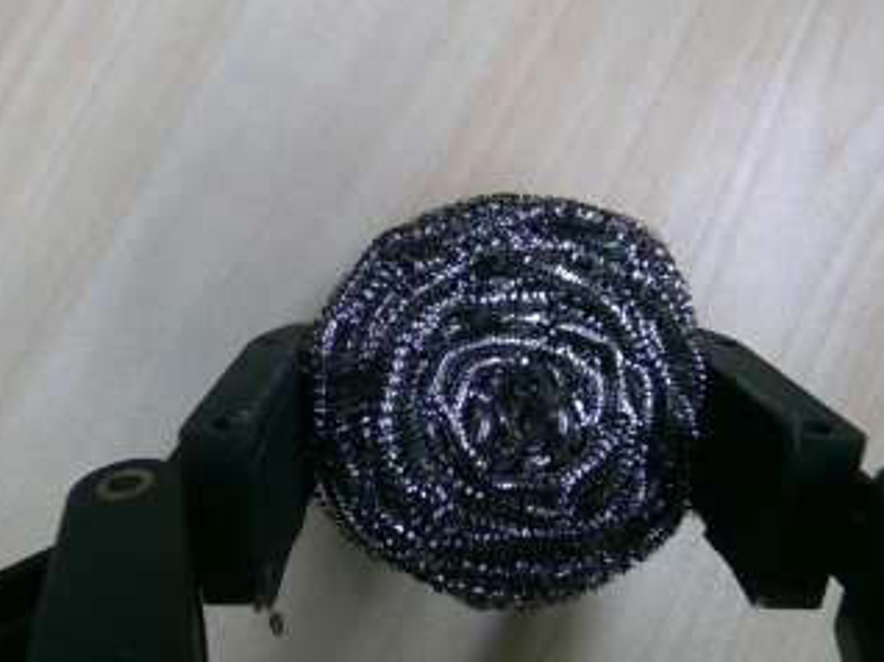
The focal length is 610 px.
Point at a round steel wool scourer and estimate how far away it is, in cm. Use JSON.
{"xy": [504, 362], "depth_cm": 8.0}
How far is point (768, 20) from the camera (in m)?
0.124
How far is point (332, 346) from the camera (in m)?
0.084
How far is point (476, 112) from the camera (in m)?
0.121
